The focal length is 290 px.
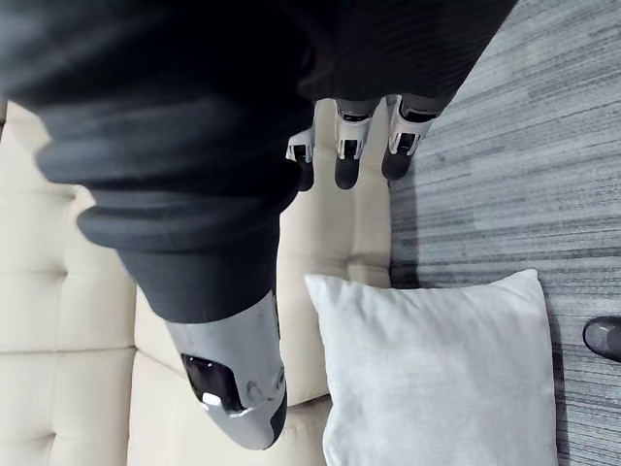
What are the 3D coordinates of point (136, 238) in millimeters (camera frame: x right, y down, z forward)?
(-29, -1, 52)

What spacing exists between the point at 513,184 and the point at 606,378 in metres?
0.34

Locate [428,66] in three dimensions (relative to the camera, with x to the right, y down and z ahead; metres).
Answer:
(0.028, -0.039, 0.065)

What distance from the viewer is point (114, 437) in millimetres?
795

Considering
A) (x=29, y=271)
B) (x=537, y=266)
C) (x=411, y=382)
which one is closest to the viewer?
(x=411, y=382)

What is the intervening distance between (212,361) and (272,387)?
0.02 m

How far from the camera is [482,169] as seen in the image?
0.60 meters

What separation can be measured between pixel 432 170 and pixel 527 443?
52.0 centimetres

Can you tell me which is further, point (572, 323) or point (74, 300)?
point (74, 300)

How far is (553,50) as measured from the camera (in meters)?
0.54

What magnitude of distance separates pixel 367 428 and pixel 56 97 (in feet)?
1.38

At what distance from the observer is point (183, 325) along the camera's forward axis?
0.06 metres

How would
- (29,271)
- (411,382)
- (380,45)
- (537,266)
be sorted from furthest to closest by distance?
(29,271) > (537,266) > (411,382) > (380,45)

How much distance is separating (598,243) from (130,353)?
1079 millimetres

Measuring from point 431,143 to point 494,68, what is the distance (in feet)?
0.60

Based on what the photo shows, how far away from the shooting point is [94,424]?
787 mm

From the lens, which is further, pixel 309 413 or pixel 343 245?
pixel 343 245

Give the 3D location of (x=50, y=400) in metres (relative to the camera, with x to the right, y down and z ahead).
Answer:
(-0.670, 0.416, 0.768)

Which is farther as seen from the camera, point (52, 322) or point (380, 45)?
point (52, 322)

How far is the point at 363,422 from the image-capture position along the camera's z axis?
362 millimetres

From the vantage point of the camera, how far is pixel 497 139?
1.938ft

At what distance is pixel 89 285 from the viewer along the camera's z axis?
82.5 centimetres

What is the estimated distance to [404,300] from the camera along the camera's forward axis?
43.8cm
